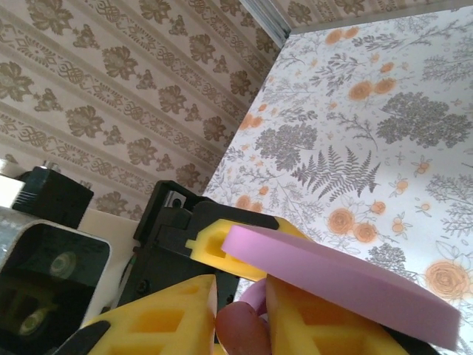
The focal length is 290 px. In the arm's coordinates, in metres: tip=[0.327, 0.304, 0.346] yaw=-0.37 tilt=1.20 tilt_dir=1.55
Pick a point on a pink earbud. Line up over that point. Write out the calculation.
Pink earbud: pixel (238, 330)
Spot straight below the gripper: (245, 288)
Gap right in the picture ≈ 0.001 m
Gap up in the picture ≈ -0.013 m
Picture right, in the arm's axes = (cos(yaw), sin(yaw)) = (cos(-0.37), sin(-0.37)) = (0.932, -0.362)
Picture up, in the arm's axes = (-sin(yaw), cos(yaw)) = (0.362, 0.932)
Move = gap right × picture right + gap up × picture up = 0.001 × (0.932, -0.362) + (-0.013) × (0.362, 0.932) = (-0.004, -0.012) m
New position = tip + move = (0.327, 0.304) + (-0.004, -0.012) = (0.323, 0.292) m
Distance to move = √((-0.004)² + (-0.012)²) = 0.013 m
Lined up before moving (within 0.02 m)? 0.013 < 0.02, so yes
